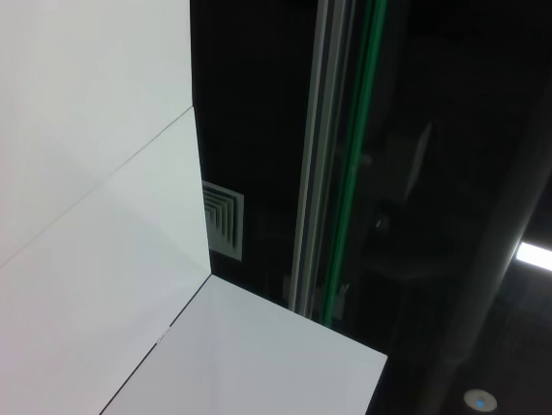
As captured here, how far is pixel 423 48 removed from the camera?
220.5cm

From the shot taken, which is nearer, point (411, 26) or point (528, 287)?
point (411, 26)

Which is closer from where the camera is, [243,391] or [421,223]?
[243,391]

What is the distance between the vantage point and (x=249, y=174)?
2.857 m

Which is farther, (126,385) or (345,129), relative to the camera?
(345,129)

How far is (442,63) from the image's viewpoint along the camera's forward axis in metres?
2.207

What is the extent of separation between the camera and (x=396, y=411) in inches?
142.36

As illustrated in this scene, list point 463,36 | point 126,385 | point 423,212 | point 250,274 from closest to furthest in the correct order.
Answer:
point 126,385 < point 463,36 < point 423,212 < point 250,274

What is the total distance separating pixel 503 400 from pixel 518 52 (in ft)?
6.616

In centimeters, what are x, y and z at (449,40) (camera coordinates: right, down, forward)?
(62.6, -60.2, 214.7)

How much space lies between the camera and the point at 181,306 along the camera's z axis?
3.682ft

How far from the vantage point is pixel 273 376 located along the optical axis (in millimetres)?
1053

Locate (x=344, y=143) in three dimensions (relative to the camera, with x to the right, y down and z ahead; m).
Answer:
(0.293, -0.273, 2.536)

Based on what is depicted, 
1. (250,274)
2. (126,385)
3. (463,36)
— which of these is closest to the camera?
(126,385)

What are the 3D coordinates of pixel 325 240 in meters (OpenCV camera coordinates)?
(0.238, 0.160, 2.802)

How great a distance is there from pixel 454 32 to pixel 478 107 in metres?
0.299

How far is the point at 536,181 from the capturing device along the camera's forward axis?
7.577 feet

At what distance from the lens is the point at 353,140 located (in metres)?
2.513

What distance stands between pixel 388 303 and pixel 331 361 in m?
2.062

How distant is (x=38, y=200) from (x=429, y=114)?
1.915 metres

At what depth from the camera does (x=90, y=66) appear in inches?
26.97

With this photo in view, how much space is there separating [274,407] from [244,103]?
71.60 inches

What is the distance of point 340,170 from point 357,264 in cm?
61.7
